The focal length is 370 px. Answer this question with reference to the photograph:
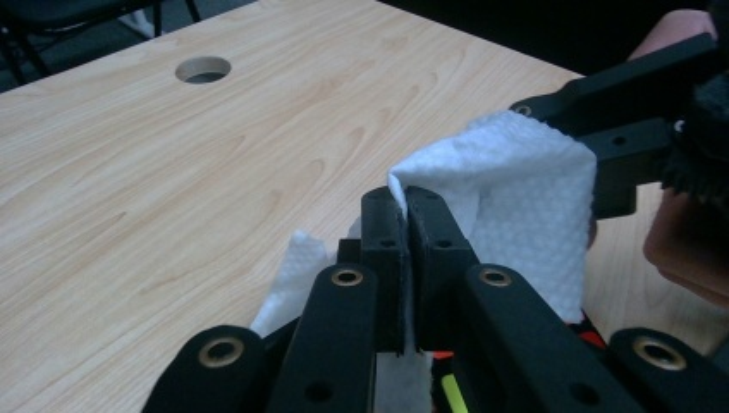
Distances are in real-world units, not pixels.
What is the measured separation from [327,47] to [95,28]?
1.689 meters

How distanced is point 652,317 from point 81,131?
40.0cm

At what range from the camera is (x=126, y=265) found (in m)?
0.208

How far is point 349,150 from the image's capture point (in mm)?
283

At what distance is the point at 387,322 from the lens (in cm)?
7.9

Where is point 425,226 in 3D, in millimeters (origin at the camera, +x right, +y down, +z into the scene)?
(14, 4, 86)

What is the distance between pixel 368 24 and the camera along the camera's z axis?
0.427m

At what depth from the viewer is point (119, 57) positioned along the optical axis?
0.352 m

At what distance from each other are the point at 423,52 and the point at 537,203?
1.095 feet

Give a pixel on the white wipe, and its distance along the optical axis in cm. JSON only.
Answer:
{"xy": [523, 207], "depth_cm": 10.2}

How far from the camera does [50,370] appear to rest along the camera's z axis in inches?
6.72

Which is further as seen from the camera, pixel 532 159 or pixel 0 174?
pixel 0 174

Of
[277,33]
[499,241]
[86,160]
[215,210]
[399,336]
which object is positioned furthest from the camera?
[277,33]

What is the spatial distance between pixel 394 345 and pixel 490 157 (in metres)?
0.055

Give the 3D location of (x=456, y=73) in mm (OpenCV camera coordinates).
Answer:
(91, -132, 368)

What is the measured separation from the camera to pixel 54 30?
788mm

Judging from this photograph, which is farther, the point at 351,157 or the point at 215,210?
the point at 351,157

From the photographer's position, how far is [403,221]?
9.8 centimetres
